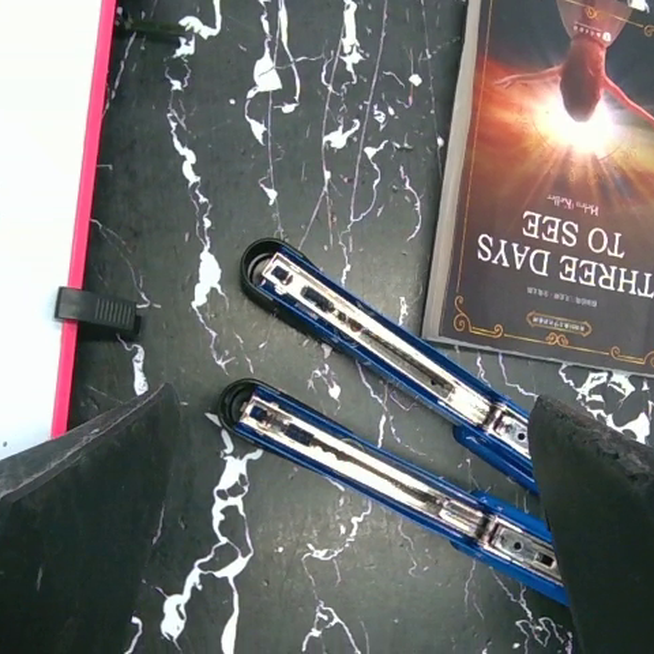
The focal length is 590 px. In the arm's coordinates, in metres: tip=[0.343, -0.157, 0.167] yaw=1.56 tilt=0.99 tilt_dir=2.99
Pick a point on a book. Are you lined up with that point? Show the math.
Book: at (559, 239)
Going straight down, the gripper lands at: (293, 395)
Error right in the picture ≈ 0.142 m
Error up in the picture ≈ 0.084 m
Picture right, in the arm's axes = (cos(yaw), sin(yaw)) = (cos(1.56), sin(1.56)) = (0.011, 1.000)
Picture up, in the arm's axes = (-sin(yaw), cos(yaw)) = (-1.000, 0.011)
Move = error right × picture right + error up × picture up = 0.142 × (0.011, 1.000) + 0.084 × (-1.000, 0.011) = (-0.082, 0.143) m
New position = tip + move = (0.343, -0.157) + (-0.082, 0.143) = (0.261, -0.014) m
Length of the move = √((-0.082)² + 0.143²) = 0.165 m
Lined up (within 0.02 m)? 0.165 ≥ 0.02, so no
